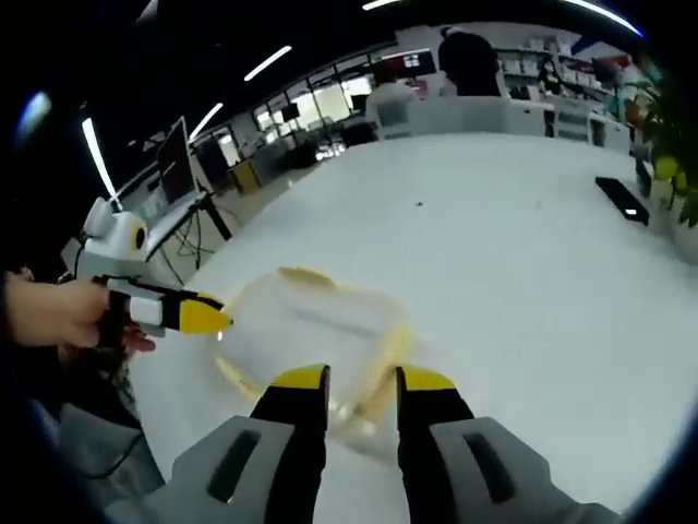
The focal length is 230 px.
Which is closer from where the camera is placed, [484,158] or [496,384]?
[496,384]

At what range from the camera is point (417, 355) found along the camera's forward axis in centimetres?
19.2

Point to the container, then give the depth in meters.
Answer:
(311, 325), 0.257 meters

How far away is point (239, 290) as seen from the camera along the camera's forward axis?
361 mm

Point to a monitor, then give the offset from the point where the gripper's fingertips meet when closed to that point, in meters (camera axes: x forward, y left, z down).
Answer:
(175,164), offset (0.369, 0.578, -0.366)

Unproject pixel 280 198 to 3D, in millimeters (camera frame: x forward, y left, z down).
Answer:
(694, 249, -215)

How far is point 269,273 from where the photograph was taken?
1.207ft

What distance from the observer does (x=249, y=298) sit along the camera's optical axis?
0.334 meters

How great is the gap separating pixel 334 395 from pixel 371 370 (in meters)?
0.042

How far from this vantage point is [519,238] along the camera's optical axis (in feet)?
0.828

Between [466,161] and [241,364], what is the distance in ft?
2.029

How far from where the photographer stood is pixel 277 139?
4446mm

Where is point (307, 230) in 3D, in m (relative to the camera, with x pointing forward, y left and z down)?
(0.444, 0.100, -0.067)

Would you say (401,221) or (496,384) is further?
(401,221)

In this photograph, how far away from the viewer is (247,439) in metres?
0.048

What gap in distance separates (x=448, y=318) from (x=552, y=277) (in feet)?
0.447

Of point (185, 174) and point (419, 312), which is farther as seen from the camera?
point (185, 174)

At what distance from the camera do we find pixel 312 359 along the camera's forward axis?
221 mm

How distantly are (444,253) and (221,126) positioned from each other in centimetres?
625.6
